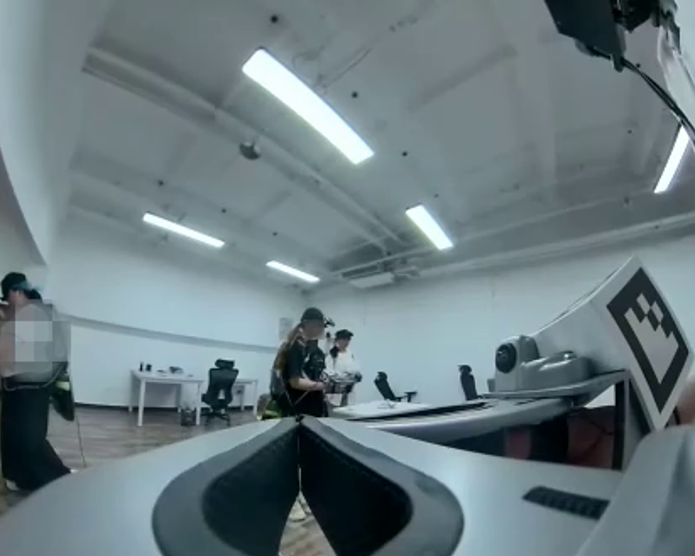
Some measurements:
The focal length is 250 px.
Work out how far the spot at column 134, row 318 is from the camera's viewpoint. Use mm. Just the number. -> 3385
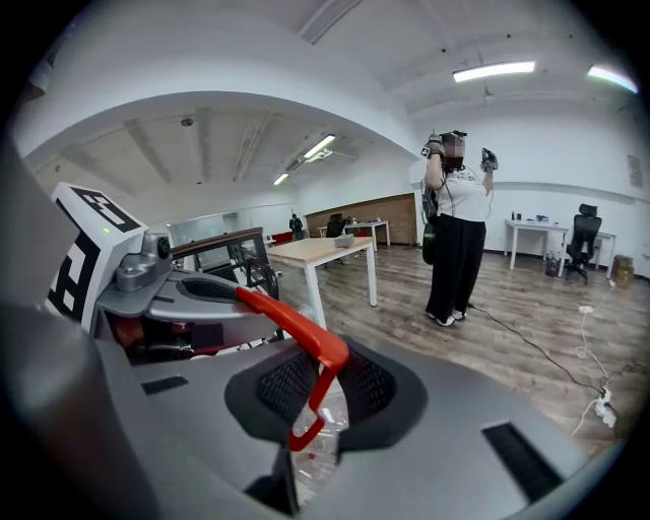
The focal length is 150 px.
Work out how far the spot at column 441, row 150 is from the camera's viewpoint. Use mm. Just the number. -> 731
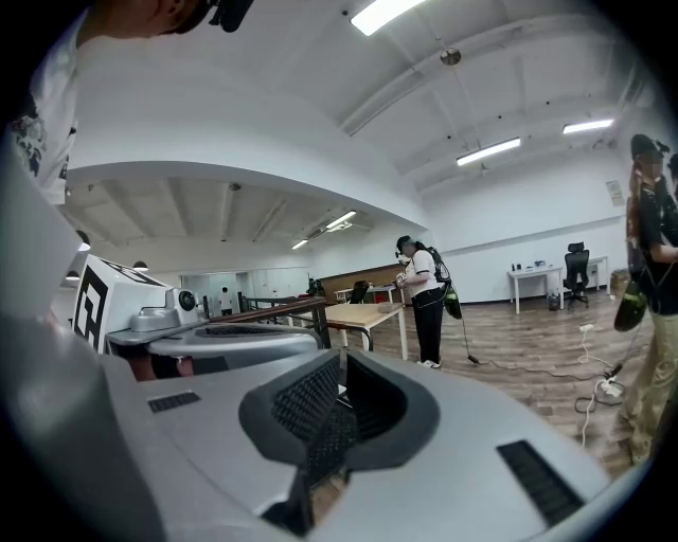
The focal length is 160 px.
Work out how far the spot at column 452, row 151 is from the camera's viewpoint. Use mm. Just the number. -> 2239
